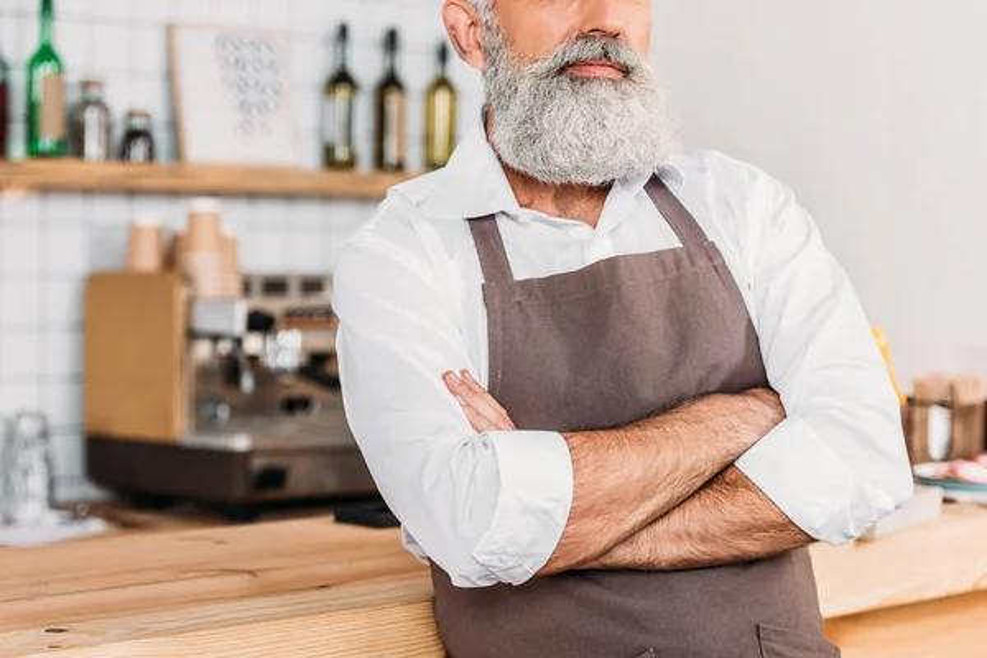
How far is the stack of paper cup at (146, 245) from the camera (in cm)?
366.8
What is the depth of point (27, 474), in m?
3.398
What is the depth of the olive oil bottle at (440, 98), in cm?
430.5
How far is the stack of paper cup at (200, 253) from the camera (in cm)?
365.8
